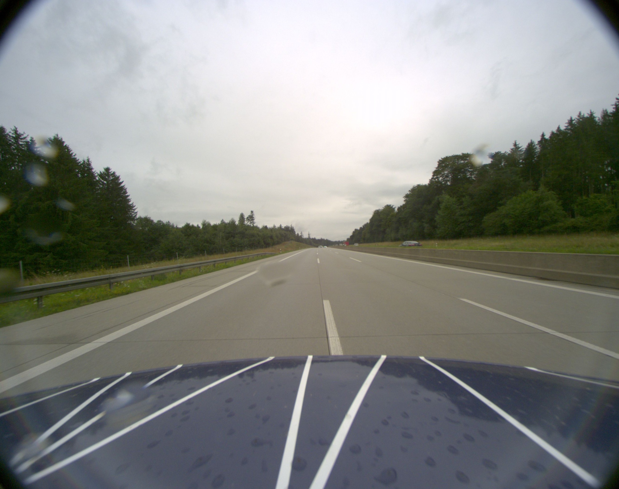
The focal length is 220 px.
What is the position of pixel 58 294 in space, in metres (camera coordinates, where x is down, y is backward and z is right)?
(1.34, -6.14, -7.12)

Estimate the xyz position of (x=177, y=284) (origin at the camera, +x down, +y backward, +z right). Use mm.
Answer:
(1773, -10216, -6260)

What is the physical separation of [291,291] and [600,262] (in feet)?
32.0

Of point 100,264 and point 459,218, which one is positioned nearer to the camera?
point 100,264

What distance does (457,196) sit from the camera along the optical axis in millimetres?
67379

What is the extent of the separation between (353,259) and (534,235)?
145 feet

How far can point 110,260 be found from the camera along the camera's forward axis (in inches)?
2045

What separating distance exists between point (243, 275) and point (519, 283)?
12666 mm

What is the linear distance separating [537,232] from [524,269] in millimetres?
47527

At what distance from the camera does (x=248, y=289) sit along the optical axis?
27.7 feet

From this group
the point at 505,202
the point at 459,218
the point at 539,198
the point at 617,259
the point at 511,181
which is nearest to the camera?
the point at 617,259

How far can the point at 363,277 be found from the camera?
1054cm

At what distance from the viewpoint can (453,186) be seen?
2815 inches

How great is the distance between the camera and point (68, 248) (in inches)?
1512

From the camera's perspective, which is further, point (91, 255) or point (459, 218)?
point (459, 218)

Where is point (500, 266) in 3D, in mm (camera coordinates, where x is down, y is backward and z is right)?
(938, -10242, 8953)

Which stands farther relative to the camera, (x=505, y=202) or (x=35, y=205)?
(x=505, y=202)

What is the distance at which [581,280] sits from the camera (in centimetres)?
712

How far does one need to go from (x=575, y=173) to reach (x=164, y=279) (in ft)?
257

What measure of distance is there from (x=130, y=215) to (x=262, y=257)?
176 feet

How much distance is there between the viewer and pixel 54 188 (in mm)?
39911

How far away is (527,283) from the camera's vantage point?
315 inches

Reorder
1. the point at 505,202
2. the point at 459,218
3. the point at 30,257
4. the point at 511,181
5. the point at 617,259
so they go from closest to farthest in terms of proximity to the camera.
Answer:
the point at 617,259
the point at 30,257
the point at 511,181
the point at 505,202
the point at 459,218
